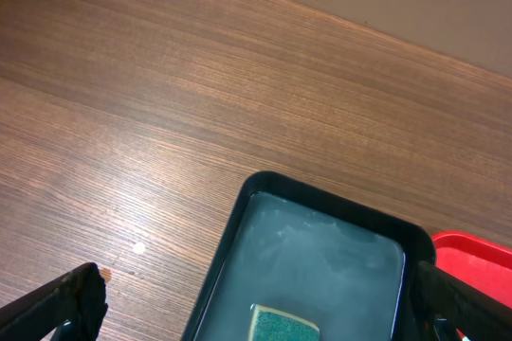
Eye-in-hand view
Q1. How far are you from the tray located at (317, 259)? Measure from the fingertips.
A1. 22.1 cm from the fingertips.

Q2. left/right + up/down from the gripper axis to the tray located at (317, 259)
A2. It's 5.9 cm right and 13.8 cm down in the gripper's frame.

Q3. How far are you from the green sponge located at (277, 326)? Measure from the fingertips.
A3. 18.4 cm from the fingertips.

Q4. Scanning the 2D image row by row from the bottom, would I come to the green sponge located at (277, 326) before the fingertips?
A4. Yes.

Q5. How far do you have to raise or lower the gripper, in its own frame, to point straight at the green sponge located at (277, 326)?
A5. It's 15.4 cm down.

